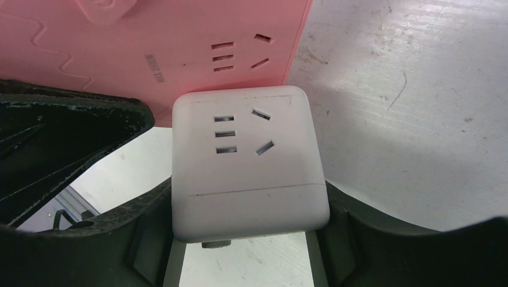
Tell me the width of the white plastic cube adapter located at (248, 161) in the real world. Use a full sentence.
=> Measured across, the white plastic cube adapter located at (248, 161) comes to 5.4 centimeters.
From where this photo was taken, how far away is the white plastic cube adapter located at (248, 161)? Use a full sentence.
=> Seen from the camera, the white plastic cube adapter located at (248, 161) lies at a depth of 9.3 centimeters.
